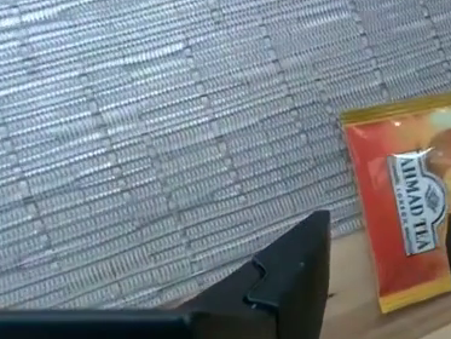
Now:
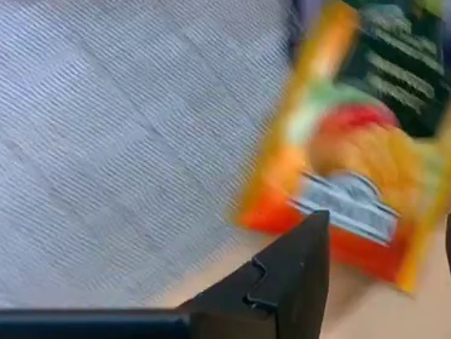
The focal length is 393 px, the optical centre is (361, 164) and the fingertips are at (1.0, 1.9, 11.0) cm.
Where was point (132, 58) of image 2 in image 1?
[384, 18]
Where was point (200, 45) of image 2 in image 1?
[437, 25]
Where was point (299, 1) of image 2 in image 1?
out of view
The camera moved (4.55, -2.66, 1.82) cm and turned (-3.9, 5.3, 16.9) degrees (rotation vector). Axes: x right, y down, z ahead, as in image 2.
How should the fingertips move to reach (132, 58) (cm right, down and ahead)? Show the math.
Match in image 1: (384, 18)
Lens distortion: small
With the camera's turn undone = (384, 18) rotated by (3.9, -5.3, -16.9) degrees = (299, -9)
Disparity in x = 299 - 132 = 167 px
Pixels from centre = 299 - 361 = -62 px
Depth = (focal length · move right - pixels from centre · move ahead) / disparity = (393 · 4.55 - (-62) · 1.82) / 167 = (1788.15 - (-112.84)) / 167 = 1900.99 / 167 = 11.4 cm
Right of the camera = (x - centre x) · depth / focal length = (132 - 361) · 11.4 / 393 = -6.6 cm
Down from the camera = (y - centre y) · depth / focal length = (58 - 164) · 11.4 / 393 = -3.1 cm
From the fingertips = (right, down, depth) - fingertips = (-6.6, -3.1, 11.4) - (1.0, 1.9, 11.0) = (-7.6, -5.0, 0.4) cm
If I closed now, would that point be between the fingertips? no
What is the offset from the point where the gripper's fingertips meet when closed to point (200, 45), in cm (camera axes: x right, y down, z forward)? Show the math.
Match in image 1: (437, 25)
Lens distortion: small
With the camera's turn undone = (437, 25) rotated by (3.9, -5.3, -16.9) degrees = (354, -15)
Disparity in x = 354 - 200 = 154 px
Pixels from centre = 354 - 361 = -7 px
Depth = (focal length · move right - pixels from centre · move ahead) / disparity = (393 · 4.55 - (-7) · 1.82) / 154 = (1788.15 - (-12.74)) / 154 = 1800.89 / 154 = 11.7 cm
Right of the camera = (x - centre x) · depth / focal length = (200 - 361) · 11.7 / 393 = -4.8 cm
Down from the camera = (y - centre y) · depth / focal length = (45 - 164) · 11.7 / 393 = -3.5 cm
From the fingertips = (right, down, depth) - fingertips = (-4.8, -3.5, 11.7) - (1.0, 1.9, 11.0) = (-5.8, -5.4, 0.7) cm
If I closed now, would that point be between the fingertips? no
